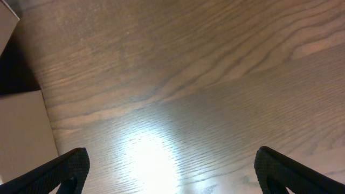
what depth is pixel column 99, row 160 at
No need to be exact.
The distance between the camera and pixel column 99, row 160 comes out to 31 centimeters.
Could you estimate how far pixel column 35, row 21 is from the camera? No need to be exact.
In this image, the depth of pixel column 35, row 21 is roughly 26 centimeters.
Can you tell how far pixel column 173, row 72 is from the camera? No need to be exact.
Pixel column 173, row 72 has a depth from the camera of 28 centimeters.
